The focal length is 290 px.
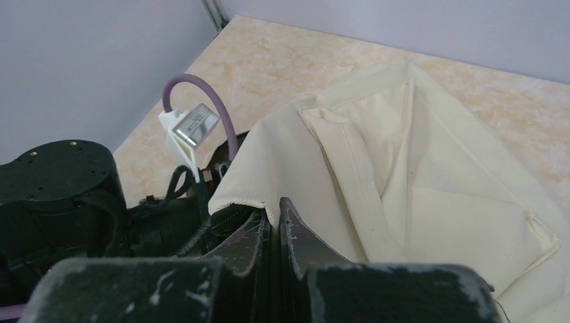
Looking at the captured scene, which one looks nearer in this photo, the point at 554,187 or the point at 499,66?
the point at 554,187

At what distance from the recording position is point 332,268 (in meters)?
0.03

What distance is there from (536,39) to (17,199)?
1.889 feet

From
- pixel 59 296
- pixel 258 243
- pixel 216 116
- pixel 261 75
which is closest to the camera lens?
pixel 59 296

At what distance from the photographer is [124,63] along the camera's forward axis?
57.8 cm

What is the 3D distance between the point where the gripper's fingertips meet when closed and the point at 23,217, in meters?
0.14

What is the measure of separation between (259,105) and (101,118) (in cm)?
32.7

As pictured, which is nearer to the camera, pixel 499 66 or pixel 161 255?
pixel 161 255

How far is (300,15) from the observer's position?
58.8cm

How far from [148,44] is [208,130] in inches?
17.80

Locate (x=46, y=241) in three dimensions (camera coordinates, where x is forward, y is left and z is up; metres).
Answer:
(0.178, 0.148, -0.049)

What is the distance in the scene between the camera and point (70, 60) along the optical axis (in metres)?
0.50

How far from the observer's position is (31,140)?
49.6 cm

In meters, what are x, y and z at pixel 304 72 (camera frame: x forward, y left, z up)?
(0.546, -0.036, 0.171)

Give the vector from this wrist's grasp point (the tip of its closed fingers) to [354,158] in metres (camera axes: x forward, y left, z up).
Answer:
(0.183, -0.083, 0.026)

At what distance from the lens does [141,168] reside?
0.53 meters

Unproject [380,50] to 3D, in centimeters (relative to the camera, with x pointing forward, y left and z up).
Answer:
(52.8, -17.3, 20.5)

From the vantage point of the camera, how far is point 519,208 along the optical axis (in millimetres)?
293

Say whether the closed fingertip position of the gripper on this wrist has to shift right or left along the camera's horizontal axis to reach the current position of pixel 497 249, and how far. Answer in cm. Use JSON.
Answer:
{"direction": "right", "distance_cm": 21.3}

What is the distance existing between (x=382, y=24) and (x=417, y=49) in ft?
0.25

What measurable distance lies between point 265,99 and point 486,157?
355 mm

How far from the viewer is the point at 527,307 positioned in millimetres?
261

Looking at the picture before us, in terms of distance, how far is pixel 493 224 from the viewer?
11.58 inches

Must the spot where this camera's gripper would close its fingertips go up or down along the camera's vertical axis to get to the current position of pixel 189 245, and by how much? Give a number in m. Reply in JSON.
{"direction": "down", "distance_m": 0.045}

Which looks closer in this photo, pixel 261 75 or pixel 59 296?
pixel 59 296

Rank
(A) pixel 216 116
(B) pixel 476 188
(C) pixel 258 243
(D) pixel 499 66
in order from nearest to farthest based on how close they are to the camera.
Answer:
(C) pixel 258 243 → (A) pixel 216 116 → (B) pixel 476 188 → (D) pixel 499 66
